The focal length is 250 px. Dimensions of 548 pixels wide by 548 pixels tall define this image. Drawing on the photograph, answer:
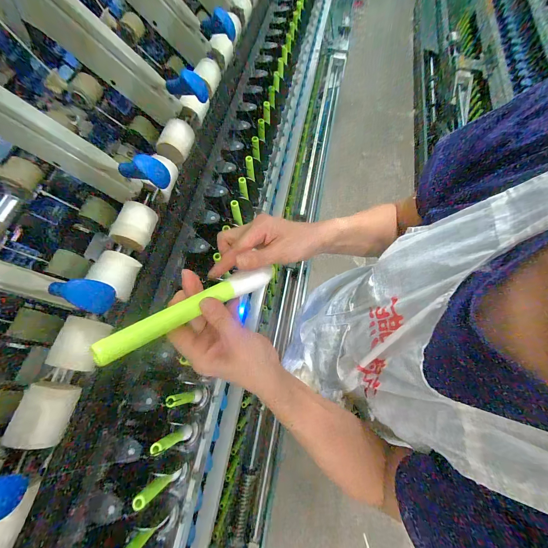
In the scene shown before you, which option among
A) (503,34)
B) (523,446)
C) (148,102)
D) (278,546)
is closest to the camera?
(523,446)

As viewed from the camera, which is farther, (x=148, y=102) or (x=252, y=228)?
(x=148, y=102)

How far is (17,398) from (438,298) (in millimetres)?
417

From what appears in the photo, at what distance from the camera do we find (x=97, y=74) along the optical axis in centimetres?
31.8

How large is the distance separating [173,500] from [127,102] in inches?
27.41

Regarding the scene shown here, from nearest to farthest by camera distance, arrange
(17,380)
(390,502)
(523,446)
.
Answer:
1. (523,446)
2. (17,380)
3. (390,502)

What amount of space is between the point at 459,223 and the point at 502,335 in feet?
0.35

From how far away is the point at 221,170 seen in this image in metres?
0.58

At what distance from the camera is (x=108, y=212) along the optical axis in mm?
311

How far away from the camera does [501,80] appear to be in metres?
1.36

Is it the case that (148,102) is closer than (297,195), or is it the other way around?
(148,102)

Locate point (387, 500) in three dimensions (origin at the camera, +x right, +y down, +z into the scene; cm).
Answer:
(13.2, 26.5, 29.4)

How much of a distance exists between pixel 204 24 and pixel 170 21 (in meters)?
0.05

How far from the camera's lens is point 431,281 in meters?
0.26

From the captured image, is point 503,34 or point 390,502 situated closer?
point 390,502

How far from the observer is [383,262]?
332 mm

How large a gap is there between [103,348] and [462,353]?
11.20 inches

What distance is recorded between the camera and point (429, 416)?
0.22 meters

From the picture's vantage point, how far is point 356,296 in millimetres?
392

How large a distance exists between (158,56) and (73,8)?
0.15m

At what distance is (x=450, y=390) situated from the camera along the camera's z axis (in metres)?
0.20

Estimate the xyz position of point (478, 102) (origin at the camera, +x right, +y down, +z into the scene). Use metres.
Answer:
(1.171, -0.982, 1.443)

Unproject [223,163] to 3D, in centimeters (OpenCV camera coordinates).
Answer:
(-11.7, -25.6, 58.4)
